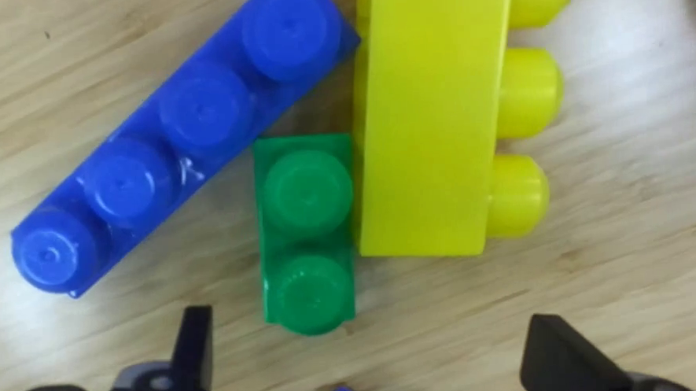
will need to grip the green block at (302,162), how wide is it
Answer in a sentence.
The width across the green block at (302,162) works out to 30mm.

How long is the green block at (302,162)? Answer in a sentence.
The span of the green block at (302,162) along its longest direction is 62mm.

depth of the long blue brick at (285,40)
Answer in a sentence.
The distance between the lens and the long blue brick at (285,40) is 153mm.

what is distance of the yellow block at (452,94) to the camera
Answer in a sentence.
From the viewpoint of this photo, the yellow block at (452,94) is 164mm away.

